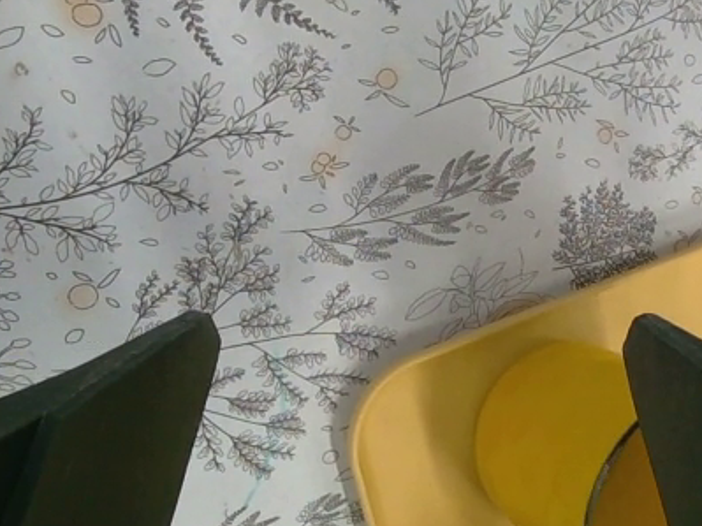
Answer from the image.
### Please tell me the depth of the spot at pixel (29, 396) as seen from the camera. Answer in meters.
0.102m

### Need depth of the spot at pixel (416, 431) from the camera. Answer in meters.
0.282m

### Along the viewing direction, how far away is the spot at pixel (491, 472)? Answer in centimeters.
27.2cm

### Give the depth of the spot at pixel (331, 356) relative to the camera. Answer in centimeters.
27.2cm

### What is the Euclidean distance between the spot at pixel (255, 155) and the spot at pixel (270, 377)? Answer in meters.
0.083m

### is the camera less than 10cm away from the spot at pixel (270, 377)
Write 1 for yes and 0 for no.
0

